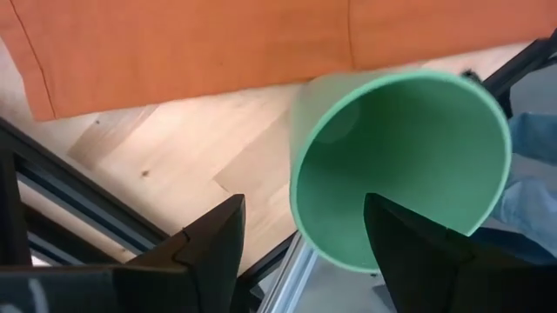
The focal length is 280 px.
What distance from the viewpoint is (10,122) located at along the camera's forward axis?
20.3 cm

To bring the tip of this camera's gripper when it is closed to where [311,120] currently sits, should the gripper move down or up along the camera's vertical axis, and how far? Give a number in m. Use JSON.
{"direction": "up", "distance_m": 0.034}

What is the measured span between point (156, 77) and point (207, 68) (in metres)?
0.037

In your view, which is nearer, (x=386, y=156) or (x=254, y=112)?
(x=386, y=156)

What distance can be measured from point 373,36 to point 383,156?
3.46 inches

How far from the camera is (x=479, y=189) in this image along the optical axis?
0.386 feet

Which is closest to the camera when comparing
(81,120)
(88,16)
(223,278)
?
(223,278)

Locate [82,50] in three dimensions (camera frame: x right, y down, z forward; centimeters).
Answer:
(-13.3, -7.2, 18.6)

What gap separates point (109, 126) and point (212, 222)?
177 mm

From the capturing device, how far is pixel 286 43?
7.73 inches

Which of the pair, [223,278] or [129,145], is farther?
[129,145]

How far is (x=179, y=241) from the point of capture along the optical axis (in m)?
0.068

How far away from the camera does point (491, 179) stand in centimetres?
11.4

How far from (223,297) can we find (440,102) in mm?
118

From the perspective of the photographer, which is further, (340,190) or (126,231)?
(126,231)

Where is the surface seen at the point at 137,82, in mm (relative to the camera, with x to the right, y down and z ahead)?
(-101, -54, 197)

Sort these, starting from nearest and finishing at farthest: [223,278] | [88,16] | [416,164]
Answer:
[223,278]
[416,164]
[88,16]

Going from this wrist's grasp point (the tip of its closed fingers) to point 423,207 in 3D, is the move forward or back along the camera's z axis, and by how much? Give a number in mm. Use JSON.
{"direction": "forward", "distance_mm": 28}

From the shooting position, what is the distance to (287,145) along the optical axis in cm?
23.2

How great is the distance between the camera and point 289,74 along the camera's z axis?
20.4 cm

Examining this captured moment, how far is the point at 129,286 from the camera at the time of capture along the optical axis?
3.8cm

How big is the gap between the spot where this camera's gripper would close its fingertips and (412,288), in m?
0.046

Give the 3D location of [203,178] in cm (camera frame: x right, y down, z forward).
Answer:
(-6.5, 1.6, 23.7)

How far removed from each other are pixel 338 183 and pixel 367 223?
8.1 centimetres

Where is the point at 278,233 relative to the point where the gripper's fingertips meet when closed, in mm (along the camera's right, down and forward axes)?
(-12, 51, 157)

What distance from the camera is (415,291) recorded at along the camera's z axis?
0.242 ft

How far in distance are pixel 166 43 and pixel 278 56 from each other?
0.076m
